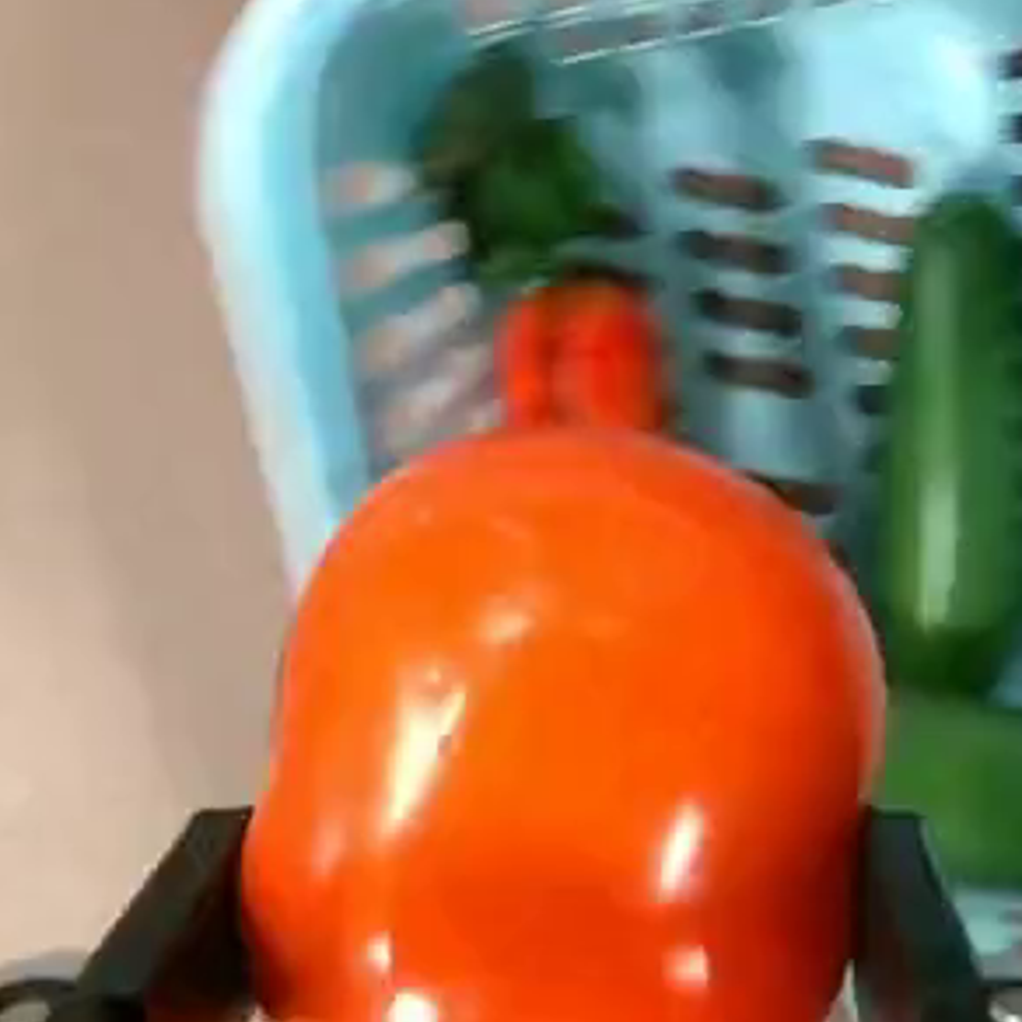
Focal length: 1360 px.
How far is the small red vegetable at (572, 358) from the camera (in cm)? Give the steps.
Real size ≈ 4.3 cm
Edges: (498, 358), (659, 358)
Apparent size = 659 - 498 = 161 px
Depth = focal length · real size / apparent size = 1360 · 4.3 / 161 = 36.3 cm
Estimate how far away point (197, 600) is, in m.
0.41
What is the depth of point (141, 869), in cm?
41.8
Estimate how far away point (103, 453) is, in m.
0.40
